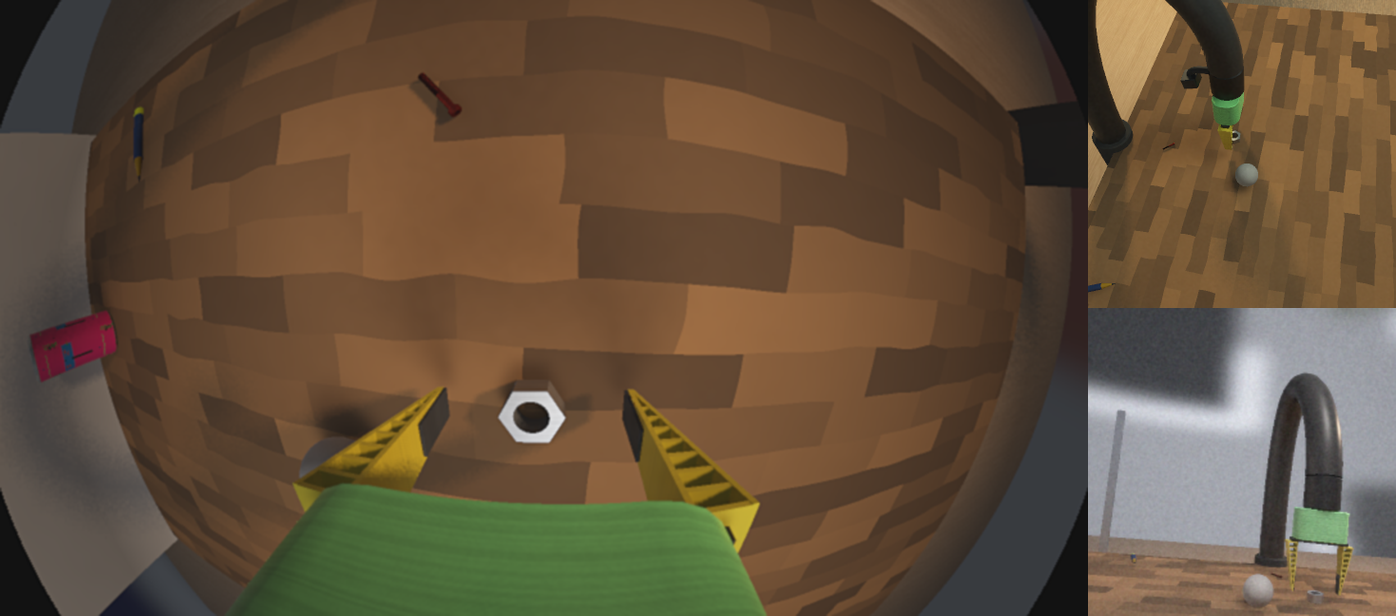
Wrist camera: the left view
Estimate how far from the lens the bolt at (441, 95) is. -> 13cm
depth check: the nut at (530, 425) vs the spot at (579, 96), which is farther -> The nut at (530, 425)
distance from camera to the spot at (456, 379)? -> 17cm
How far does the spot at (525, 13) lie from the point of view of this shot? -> 13cm
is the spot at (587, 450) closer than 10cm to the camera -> No
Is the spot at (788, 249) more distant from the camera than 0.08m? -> Yes
